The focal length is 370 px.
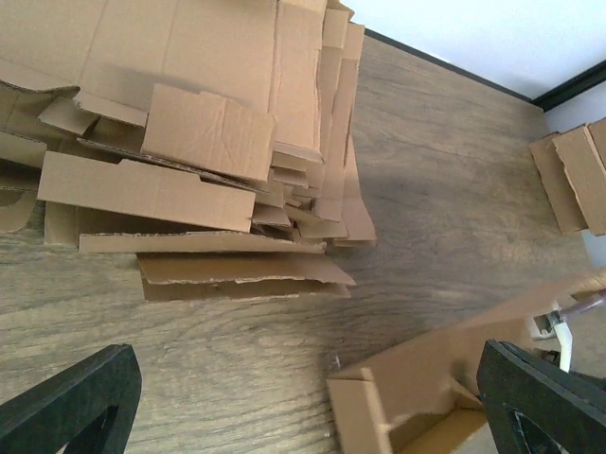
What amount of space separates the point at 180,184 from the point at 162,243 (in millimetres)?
44

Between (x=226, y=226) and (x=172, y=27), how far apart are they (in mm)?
191

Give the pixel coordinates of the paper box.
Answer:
[426, 377]

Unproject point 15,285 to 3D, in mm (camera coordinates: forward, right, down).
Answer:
(250, -199, 37)

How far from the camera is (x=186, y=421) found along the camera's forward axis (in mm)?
279

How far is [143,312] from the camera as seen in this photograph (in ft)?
0.938

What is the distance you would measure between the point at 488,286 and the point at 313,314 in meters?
0.292

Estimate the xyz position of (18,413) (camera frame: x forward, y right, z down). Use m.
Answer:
(0.061, -0.048, 0.030)

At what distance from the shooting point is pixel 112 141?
0.834 feet

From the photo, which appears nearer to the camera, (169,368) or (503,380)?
(503,380)

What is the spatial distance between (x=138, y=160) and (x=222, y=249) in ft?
0.303

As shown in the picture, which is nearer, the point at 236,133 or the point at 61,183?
the point at 61,183

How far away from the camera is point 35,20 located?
0.255 metres

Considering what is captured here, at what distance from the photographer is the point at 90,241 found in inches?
8.94

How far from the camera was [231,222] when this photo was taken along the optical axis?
0.253 meters

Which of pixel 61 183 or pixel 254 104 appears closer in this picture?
pixel 61 183

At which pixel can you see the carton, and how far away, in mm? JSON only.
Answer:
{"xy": [573, 180], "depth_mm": 631}

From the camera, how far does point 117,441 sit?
8.6cm

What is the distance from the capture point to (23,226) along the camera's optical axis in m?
0.250
